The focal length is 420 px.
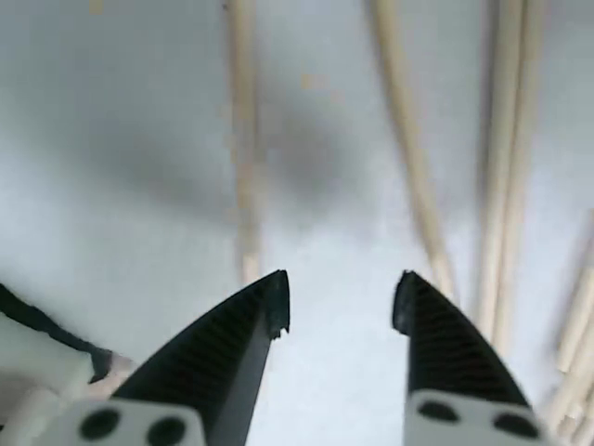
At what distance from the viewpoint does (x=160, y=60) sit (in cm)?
11.9

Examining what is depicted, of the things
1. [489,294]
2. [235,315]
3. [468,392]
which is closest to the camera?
[468,392]

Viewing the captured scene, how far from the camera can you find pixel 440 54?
12.1cm

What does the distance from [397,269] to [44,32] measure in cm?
12.9

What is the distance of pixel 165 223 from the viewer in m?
0.14

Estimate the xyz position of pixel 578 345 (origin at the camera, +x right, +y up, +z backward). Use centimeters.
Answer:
(10.3, -4.6, -15.8)

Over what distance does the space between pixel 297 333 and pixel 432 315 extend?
0.07m

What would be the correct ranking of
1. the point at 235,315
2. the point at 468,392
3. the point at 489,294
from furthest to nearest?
1. the point at 489,294
2. the point at 235,315
3. the point at 468,392

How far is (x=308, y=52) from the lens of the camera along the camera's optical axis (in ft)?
0.39

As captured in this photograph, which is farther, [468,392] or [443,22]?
[443,22]

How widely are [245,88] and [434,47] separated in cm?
5.5

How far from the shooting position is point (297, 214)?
0.14 metres

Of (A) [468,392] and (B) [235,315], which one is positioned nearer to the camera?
(A) [468,392]

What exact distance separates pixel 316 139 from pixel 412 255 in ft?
0.17

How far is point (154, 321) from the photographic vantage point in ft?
0.50

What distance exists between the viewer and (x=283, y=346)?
15.9 centimetres

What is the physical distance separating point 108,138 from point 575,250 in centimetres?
15.7

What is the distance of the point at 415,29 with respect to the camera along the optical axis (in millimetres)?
118

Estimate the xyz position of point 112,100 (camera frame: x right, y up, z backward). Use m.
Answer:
(-0.056, 0.036, -0.122)

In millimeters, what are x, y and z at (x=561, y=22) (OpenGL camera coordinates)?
(72, 57, -118)

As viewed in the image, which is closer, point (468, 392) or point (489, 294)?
point (468, 392)

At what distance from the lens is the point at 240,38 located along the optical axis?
0.12 meters

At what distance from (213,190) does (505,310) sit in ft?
0.37
